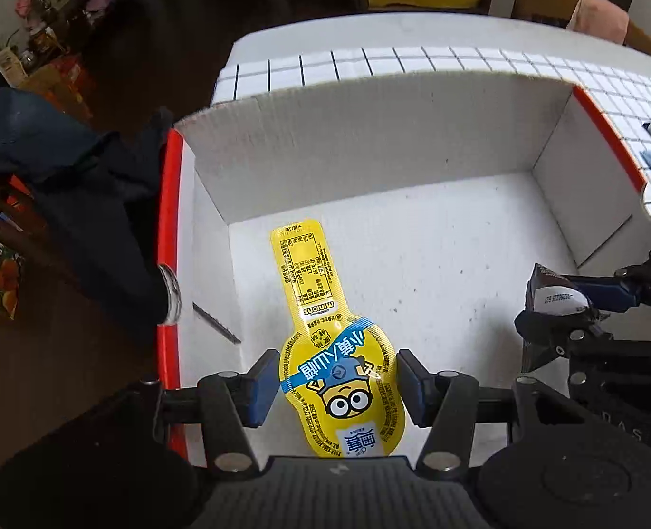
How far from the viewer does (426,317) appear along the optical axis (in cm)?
23.2

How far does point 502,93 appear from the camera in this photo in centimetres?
19.8

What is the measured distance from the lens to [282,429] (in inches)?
8.15

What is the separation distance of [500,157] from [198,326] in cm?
25.2

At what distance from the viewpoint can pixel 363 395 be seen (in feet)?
0.471

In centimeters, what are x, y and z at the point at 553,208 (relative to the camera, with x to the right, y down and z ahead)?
(19.2, -4.9, 25.4)

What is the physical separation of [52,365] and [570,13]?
1893 millimetres

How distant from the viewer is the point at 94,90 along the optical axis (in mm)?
1665

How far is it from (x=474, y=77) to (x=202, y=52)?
6.614ft

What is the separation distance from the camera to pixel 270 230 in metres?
0.270

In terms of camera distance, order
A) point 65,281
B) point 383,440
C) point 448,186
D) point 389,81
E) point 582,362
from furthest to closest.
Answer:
point 65,281 > point 448,186 > point 389,81 > point 383,440 > point 582,362

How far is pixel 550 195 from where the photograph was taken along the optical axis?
0.255 meters

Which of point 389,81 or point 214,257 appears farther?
point 214,257

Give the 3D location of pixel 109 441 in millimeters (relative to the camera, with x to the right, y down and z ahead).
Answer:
(-47, 37, 59)

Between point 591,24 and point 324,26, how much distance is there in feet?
2.170

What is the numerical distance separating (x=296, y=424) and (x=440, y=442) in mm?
166

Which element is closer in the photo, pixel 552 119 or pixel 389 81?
pixel 389 81

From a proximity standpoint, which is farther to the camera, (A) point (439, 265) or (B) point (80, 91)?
(B) point (80, 91)

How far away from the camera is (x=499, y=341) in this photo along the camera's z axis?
0.220 metres

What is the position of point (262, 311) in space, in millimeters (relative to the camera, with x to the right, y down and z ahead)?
(-44, 32, 243)

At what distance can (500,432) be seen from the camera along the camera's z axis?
18.8cm

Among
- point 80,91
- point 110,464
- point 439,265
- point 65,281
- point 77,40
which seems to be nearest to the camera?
point 110,464

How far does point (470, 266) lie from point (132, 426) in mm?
235
